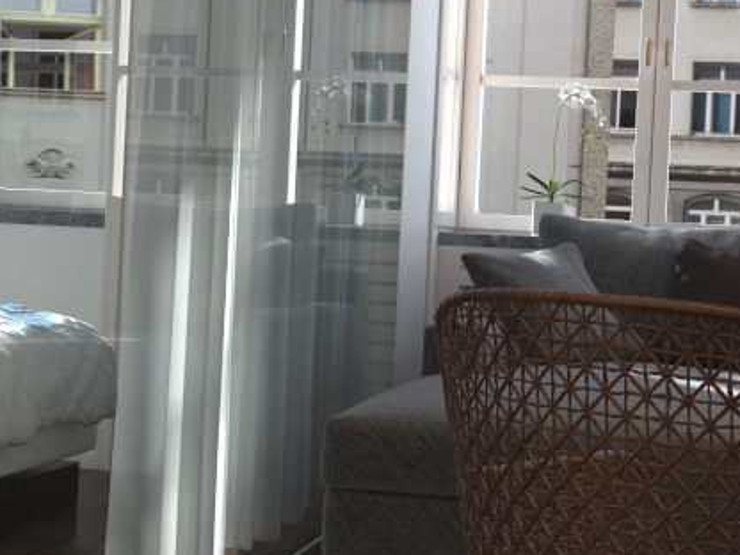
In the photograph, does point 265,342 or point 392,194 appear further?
point 392,194

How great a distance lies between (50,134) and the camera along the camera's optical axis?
7.67 ft

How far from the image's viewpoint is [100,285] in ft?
8.37

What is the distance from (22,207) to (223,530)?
1.18 m

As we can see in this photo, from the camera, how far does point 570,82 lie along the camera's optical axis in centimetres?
562

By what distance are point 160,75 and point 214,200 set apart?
38 cm

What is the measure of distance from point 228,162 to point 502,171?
199 feet

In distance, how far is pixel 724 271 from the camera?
15.5 feet

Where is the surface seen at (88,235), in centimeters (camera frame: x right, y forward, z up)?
(-44, 249, 7)

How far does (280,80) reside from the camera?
137 inches

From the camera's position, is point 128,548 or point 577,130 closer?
point 128,548

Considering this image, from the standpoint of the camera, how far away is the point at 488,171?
63674mm

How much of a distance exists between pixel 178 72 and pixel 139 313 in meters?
0.45

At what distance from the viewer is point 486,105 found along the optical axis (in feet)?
209

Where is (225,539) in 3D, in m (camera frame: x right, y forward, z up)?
(-0.30, 3.26, -0.54)

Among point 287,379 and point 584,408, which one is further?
point 287,379

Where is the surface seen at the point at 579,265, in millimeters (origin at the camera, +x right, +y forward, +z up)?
(646, 4840, 36)

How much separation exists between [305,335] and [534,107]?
5986cm

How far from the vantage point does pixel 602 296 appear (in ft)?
6.16

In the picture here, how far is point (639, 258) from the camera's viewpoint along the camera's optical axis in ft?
16.1

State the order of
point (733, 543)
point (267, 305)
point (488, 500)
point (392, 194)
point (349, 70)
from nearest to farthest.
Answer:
point (733, 543), point (488, 500), point (267, 305), point (349, 70), point (392, 194)

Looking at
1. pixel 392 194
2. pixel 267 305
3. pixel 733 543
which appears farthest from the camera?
pixel 392 194

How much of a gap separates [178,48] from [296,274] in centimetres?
94
